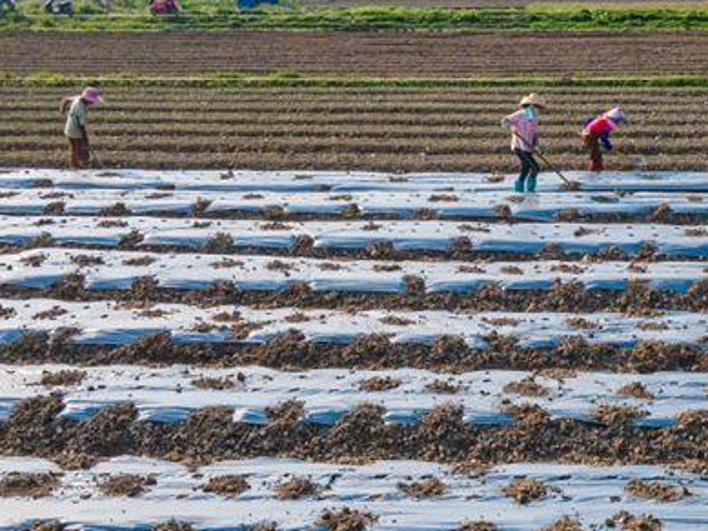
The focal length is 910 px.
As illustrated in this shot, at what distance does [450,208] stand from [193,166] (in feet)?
15.8

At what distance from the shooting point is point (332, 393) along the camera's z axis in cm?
649

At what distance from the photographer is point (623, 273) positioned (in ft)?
27.1

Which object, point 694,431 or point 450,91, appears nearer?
point 694,431

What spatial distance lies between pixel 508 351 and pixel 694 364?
143 centimetres

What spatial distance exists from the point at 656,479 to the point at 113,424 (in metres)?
3.59

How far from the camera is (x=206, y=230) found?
33.9 feet

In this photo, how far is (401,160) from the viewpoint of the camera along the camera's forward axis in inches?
535

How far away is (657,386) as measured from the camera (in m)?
6.24

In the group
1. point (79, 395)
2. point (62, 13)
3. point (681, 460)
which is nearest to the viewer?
point (681, 460)

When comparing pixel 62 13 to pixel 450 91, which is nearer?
pixel 450 91

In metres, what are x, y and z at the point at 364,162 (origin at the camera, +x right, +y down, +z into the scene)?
(0.18, -1.51, 13.53)

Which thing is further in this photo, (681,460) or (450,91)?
(450,91)

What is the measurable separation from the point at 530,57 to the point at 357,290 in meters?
18.4

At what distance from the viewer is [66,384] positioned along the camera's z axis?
6961 millimetres

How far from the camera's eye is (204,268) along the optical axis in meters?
9.21

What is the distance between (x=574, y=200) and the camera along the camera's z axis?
35.0 feet

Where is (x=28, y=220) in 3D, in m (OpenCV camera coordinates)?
(-3.67, -0.50, 11.02)

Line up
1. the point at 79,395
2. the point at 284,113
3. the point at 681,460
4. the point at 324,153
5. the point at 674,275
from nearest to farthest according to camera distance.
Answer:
the point at 681,460, the point at 79,395, the point at 674,275, the point at 324,153, the point at 284,113

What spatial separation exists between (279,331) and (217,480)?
7.09ft

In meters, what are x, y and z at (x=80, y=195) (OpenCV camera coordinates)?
(-3.36, -0.87, 11.95)

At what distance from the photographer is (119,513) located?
532 cm

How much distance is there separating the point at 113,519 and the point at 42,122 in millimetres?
13623
